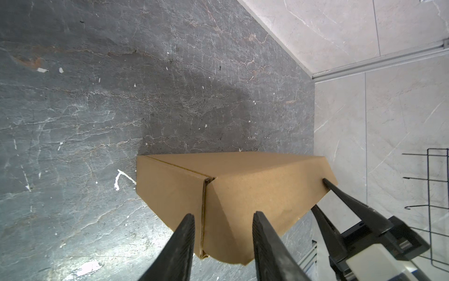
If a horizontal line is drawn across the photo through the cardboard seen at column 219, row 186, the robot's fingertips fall below it.
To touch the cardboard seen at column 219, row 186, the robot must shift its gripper 0.4 centimetres to the left, 0.9 centimetres up and 1.9 centimetres forward.
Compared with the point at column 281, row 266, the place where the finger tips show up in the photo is higher.
